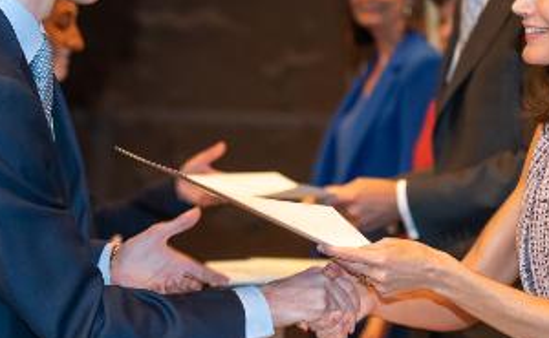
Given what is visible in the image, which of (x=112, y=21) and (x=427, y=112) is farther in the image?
(x=112, y=21)

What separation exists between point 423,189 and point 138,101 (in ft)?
12.2

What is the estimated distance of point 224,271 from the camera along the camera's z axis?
379cm

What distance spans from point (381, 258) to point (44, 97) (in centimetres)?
57

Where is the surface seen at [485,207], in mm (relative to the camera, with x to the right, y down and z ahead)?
(450, 82, 3261)

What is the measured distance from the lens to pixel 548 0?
2523 millimetres

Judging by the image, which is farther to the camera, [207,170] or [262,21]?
[262,21]

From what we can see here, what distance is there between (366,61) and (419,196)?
2348 millimetres

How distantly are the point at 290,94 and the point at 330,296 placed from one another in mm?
4422

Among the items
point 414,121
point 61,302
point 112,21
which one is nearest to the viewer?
point 61,302

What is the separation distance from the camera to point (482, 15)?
339 centimetres

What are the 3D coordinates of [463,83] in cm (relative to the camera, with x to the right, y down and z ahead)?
(42, -19, 339)

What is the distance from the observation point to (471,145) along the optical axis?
338 centimetres

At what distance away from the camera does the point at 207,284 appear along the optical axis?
2799mm

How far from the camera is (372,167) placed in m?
5.01

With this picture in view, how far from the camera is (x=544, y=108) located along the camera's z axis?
2631 mm

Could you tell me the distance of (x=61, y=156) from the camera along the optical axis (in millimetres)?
2478

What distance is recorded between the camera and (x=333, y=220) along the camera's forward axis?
95.0 inches

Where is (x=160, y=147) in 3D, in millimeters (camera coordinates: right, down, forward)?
(-521, -100, 6984)

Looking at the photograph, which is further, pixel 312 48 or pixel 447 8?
pixel 312 48

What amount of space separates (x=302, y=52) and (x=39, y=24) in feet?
15.2

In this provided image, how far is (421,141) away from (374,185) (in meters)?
1.36

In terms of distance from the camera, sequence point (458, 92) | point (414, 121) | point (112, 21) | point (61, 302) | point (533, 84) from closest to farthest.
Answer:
1. point (61, 302)
2. point (533, 84)
3. point (458, 92)
4. point (414, 121)
5. point (112, 21)
